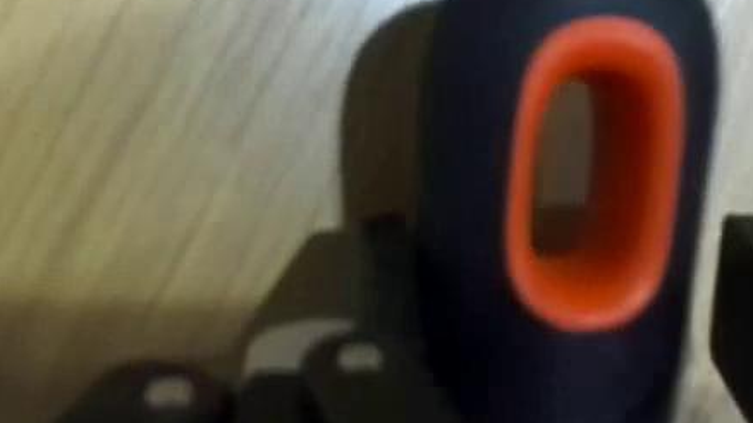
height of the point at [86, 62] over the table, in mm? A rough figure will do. Its height is 0 mm.
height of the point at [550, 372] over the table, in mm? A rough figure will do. Its height is 37 mm.
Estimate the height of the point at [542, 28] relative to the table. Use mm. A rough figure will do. It's 42 mm up.
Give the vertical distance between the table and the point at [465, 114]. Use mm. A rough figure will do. Its height is 37 mm.
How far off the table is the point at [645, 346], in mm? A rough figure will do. It's 35 mm up.
